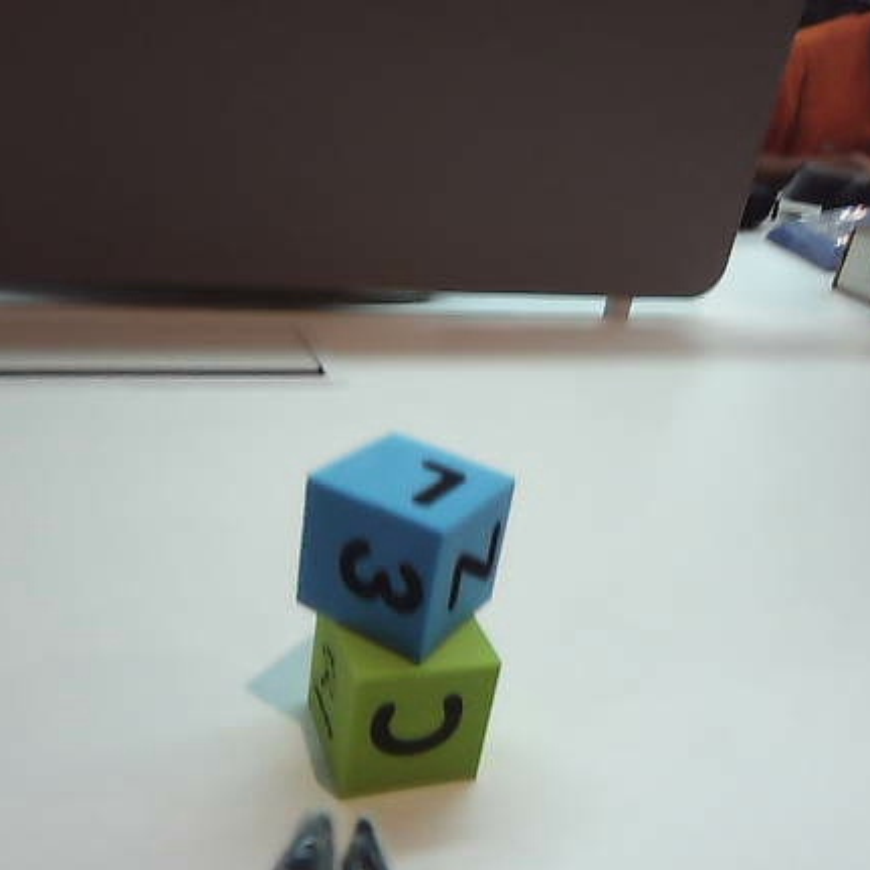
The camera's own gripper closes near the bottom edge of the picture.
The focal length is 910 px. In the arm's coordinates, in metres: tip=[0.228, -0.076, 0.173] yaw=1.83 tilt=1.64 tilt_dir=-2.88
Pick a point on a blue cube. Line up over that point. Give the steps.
Blue cube: pixel (404, 541)
Going straight down, the gripper lands: below the picture
Gap right in the picture ~ 0.007 m
Gap up in the picture ~ 0.172 m
Picture right, in the arm's axes = (cos(yaw), sin(yaw)) = (cos(1.83), sin(1.83)) = (-0.256, 0.967)
Picture up, in the arm's axes = (-sin(yaw), cos(yaw)) = (-0.967, -0.256)
Move = gap right * picture right + gap up * picture up = 0.007 * (-0.256, 0.967) + 0.172 * (-0.967, -0.256) = (-0.168, -0.037) m
Target = tip + move = (0.228, -0.076) + (-0.168, -0.037) = (0.060, -0.113) m
Distance to move = sqrt((-0.168)**2 + (-0.037)**2) = 0.172 m
Lined up before the move (within 0.02 m)? 0.172 >= 0.02, so no
